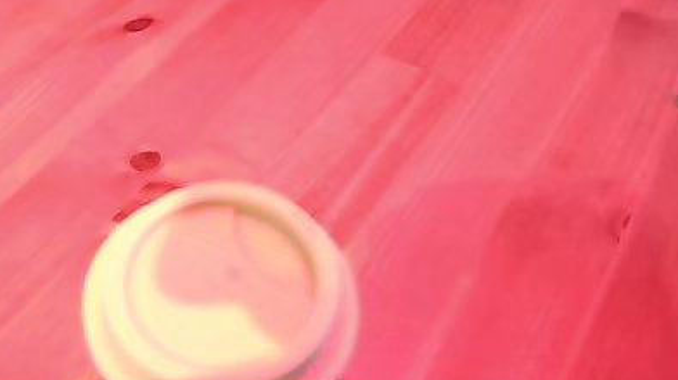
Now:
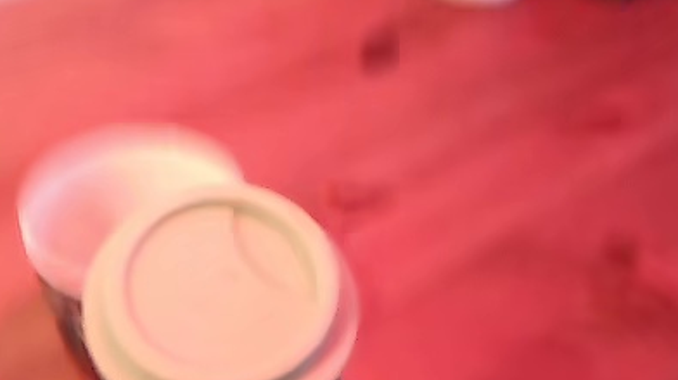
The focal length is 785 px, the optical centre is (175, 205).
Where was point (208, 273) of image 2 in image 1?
moved
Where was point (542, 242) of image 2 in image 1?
[73, 168]
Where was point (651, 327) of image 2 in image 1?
hidden
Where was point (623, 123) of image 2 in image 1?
[153, 22]
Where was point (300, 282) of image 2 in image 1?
moved
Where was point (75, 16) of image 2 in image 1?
out of view
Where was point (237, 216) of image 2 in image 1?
moved
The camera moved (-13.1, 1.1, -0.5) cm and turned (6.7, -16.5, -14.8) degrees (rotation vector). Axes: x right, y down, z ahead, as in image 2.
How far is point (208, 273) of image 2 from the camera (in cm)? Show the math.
In image 1: it moved, so can't triangulate
Estimated depth ≈ 9.6 cm
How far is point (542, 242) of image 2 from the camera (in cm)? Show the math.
In image 1: (73, 168)
Lens distortion: small
Corrected for the turn = (73, 168) rotated by (-6.7, 16.5, 14.8) degrees = (299, 264)
Shift in x = 299 − 542 = -243 px
Pixels from centre = 299 − 175 = 124 px
Depth = (focal length × move right − pixels from centre × move ahead) ÷ shift = (785 × (-13.1) − 124 × (-0.5)) ÷ (-243) = (-10283.5 − (-62)) ÷ (-243) = -10221.5 ÷ (-243) = 42.1 cm
